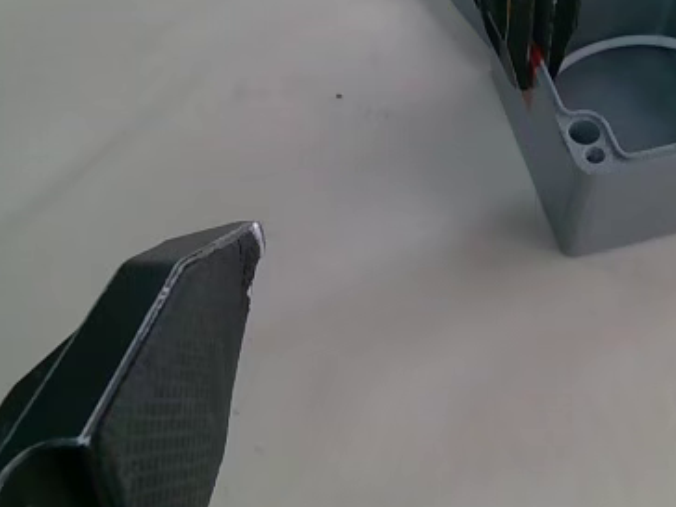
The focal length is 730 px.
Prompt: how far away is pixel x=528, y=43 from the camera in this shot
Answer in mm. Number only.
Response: 183

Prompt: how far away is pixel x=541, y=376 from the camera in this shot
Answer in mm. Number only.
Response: 182

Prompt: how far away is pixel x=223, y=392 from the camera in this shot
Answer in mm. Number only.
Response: 92

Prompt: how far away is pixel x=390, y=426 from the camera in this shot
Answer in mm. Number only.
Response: 181

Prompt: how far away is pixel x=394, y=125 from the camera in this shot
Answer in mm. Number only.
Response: 231

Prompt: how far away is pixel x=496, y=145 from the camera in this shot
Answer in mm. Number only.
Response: 221

